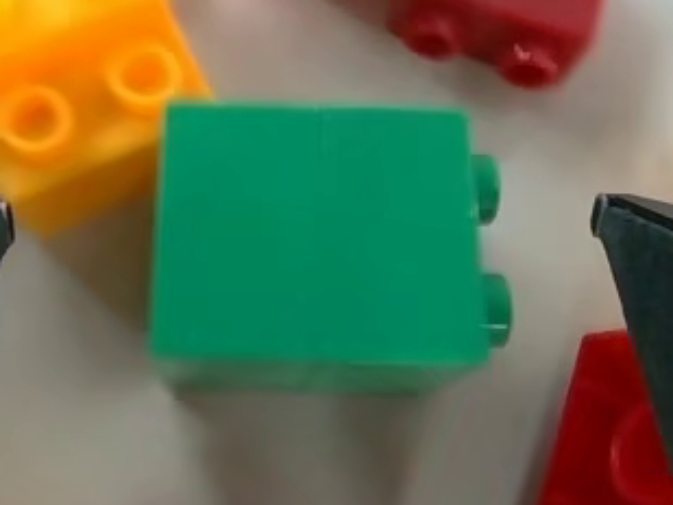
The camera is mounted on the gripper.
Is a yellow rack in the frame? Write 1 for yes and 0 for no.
0

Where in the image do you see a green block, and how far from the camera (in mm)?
<316, 247>, 101 mm

